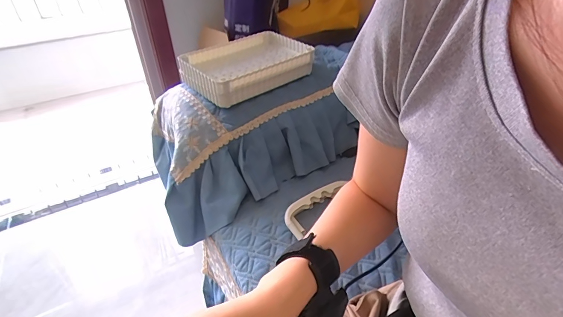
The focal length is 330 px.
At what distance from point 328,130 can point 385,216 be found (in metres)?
0.471

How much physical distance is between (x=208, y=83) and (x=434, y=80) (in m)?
0.603

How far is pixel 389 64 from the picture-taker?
0.244 metres

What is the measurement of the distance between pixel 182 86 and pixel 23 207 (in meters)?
1.481

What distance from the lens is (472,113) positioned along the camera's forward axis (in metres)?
0.200

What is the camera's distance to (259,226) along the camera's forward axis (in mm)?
665

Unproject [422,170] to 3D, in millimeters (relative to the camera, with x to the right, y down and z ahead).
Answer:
(100, 9, 236)

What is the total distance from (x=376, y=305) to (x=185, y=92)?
64.7 cm

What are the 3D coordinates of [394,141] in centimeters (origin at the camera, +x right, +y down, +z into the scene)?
(10.0, -1.5, 29.6)

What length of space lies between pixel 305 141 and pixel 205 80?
27.0 centimetres

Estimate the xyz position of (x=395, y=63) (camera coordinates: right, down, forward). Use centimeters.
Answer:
(8.2, -6.8, 24.1)

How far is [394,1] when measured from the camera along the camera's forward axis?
0.756 feet

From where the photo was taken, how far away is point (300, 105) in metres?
0.809

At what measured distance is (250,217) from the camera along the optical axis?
2.245ft

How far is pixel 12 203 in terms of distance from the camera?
174.8 cm

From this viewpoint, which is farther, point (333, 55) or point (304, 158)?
point (333, 55)

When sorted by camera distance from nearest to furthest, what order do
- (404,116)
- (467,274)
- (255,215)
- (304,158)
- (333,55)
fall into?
(467,274) → (404,116) → (255,215) → (304,158) → (333,55)

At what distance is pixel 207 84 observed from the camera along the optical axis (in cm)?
75.1

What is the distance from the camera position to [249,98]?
0.784 metres

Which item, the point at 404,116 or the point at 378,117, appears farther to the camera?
the point at 378,117

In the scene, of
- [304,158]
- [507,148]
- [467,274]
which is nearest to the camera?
[507,148]

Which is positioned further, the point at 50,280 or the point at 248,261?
the point at 50,280

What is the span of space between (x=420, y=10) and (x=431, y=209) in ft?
0.435
